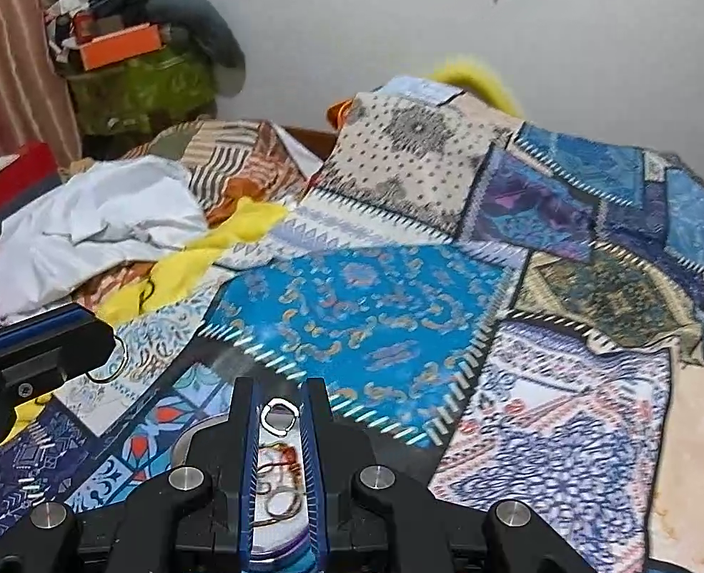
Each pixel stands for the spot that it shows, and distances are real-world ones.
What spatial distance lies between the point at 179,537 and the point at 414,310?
0.33 metres

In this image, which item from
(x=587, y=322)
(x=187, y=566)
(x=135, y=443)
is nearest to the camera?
(x=187, y=566)

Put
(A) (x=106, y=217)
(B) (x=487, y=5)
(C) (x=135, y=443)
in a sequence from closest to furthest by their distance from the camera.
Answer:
(C) (x=135, y=443) < (A) (x=106, y=217) < (B) (x=487, y=5)

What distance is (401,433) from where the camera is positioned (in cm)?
29.6

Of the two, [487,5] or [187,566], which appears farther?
[487,5]

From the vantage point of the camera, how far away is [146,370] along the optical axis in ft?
1.13

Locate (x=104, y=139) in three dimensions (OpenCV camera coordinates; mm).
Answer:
(-956, -590, 1478)

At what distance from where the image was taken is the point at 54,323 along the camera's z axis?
0.12 m

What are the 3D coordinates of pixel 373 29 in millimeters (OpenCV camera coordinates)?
(107, -867, 1328)

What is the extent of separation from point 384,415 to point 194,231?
1.824ft

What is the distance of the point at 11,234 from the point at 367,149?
680 millimetres

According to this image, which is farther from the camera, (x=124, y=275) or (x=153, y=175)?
(x=153, y=175)

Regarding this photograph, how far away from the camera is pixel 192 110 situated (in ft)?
5.18

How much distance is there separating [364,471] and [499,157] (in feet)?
2.09

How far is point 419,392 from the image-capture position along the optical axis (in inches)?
12.49

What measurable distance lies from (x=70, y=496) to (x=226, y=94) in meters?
1.78

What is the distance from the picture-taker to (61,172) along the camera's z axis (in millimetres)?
1026

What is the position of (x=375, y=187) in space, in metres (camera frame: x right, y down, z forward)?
(0.035, -0.139, 0.614)

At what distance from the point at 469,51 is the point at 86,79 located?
1360 mm

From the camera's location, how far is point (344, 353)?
0.35 metres

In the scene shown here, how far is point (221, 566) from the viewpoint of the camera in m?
0.06

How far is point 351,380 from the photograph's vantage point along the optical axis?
328mm

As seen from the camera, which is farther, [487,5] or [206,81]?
[206,81]
